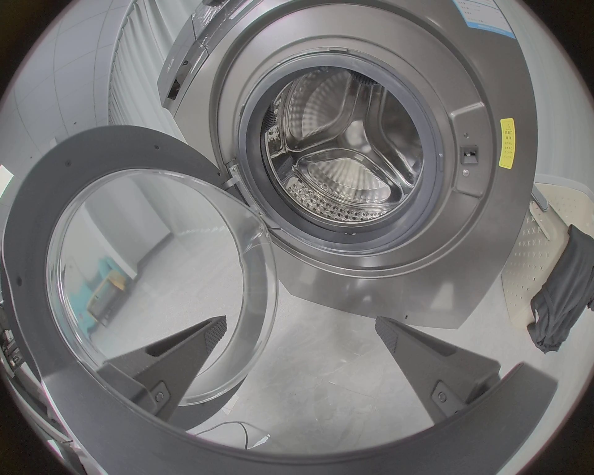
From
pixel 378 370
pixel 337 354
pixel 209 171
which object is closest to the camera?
pixel 209 171

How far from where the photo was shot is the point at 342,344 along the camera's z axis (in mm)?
426

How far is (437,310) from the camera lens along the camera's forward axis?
0.882 ft

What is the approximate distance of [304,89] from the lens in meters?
0.323

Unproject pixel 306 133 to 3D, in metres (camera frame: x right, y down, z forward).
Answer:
(0.027, -0.331, 0.459)

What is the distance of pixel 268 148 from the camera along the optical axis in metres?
0.286

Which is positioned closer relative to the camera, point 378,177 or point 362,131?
point 362,131

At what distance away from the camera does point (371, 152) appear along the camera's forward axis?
402 mm

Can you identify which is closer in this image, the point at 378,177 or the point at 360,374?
the point at 360,374

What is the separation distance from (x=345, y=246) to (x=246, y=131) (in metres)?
0.266

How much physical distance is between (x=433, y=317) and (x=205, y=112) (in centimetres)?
66.0

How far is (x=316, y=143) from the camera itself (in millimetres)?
475

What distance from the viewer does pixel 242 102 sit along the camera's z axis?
194mm

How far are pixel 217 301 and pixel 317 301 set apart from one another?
595 millimetres

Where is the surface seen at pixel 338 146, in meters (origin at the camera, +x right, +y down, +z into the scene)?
(0.125, -0.278, 0.444)

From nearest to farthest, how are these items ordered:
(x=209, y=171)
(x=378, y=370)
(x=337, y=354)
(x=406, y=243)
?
1. (x=406, y=243)
2. (x=209, y=171)
3. (x=378, y=370)
4. (x=337, y=354)

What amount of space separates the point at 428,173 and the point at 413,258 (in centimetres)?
14.3

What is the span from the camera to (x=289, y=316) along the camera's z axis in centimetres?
58.5

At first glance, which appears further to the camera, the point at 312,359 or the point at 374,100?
the point at 312,359

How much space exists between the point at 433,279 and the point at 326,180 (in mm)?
413

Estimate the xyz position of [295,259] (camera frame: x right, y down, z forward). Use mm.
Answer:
(-6, 58, 413)

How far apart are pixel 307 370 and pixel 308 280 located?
0.285 m

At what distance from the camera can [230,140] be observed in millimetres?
257
